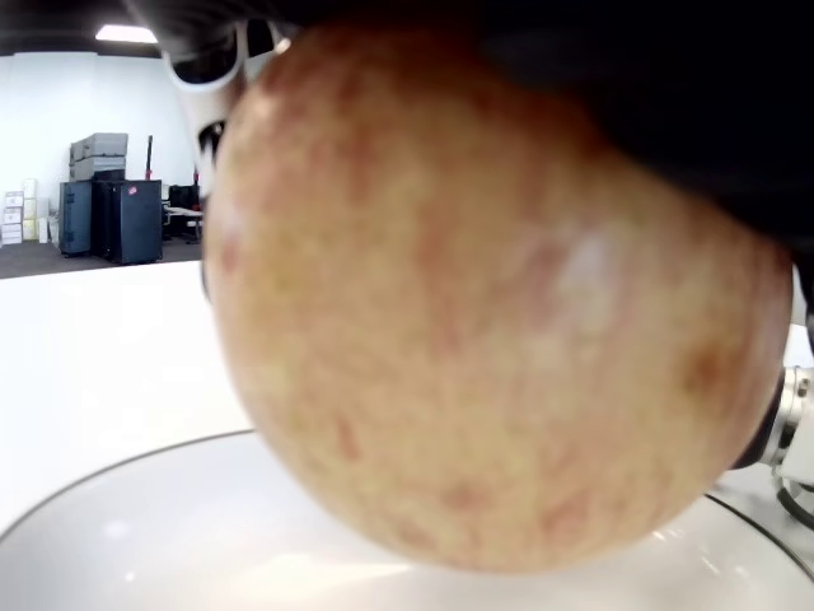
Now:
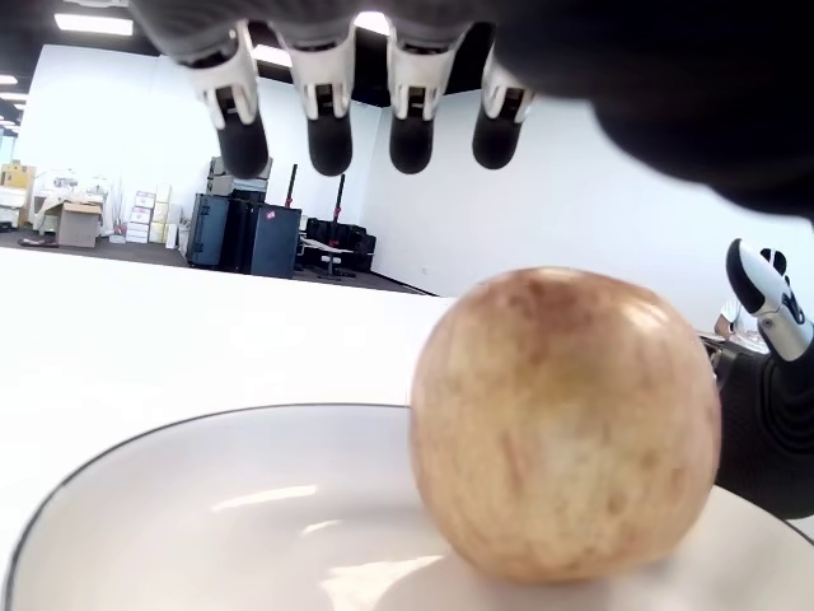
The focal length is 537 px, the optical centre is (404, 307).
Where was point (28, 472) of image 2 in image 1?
out of view
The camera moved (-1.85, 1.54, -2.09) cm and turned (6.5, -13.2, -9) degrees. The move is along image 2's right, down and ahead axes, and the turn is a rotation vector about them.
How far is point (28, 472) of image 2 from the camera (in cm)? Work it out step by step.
In image 1: out of view, so can't triangulate
Depth by eye: about 12.9 cm
